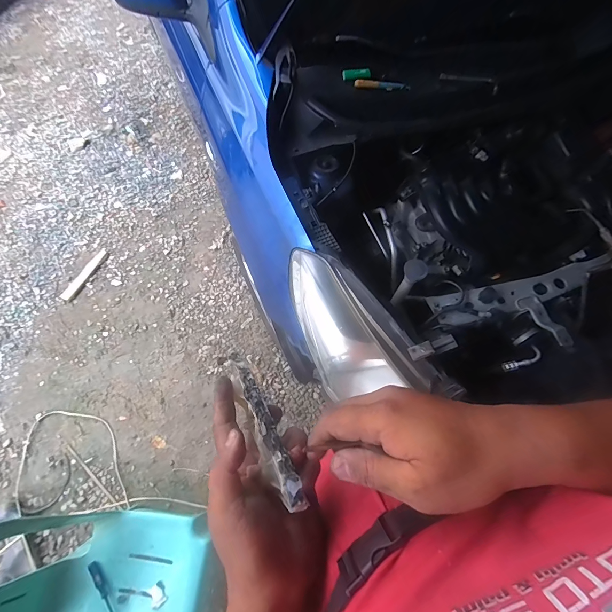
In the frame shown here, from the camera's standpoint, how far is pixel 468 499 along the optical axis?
20.7cm

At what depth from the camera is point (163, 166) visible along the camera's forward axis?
2.032 meters

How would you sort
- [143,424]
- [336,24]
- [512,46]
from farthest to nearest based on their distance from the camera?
1. [143,424]
2. [512,46]
3. [336,24]

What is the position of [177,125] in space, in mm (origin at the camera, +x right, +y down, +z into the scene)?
(-855, -1199, 2171)

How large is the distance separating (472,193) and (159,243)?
5.102 ft

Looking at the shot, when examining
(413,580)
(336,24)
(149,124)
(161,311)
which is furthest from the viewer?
(149,124)

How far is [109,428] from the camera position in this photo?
142.8cm

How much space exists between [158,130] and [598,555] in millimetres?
2638

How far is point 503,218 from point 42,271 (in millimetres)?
2119

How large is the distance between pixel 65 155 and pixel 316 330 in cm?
229.6

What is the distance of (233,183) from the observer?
2.958ft

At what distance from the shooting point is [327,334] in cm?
75.2

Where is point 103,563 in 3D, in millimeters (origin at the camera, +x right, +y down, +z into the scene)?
(-559, 711, 905)

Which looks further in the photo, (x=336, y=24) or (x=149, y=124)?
(x=149, y=124)

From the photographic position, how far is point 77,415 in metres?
1.443

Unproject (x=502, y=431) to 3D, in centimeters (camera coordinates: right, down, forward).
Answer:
(13.2, 8.5, 22.1)

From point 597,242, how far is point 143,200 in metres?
2.073

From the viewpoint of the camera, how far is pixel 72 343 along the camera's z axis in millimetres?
1578

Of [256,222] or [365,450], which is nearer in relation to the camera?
[365,450]

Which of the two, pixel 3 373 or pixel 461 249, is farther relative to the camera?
pixel 3 373

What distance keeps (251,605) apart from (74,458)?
4.992 ft

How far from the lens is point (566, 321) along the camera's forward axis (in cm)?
81.5

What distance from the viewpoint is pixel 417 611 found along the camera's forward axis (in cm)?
18.7
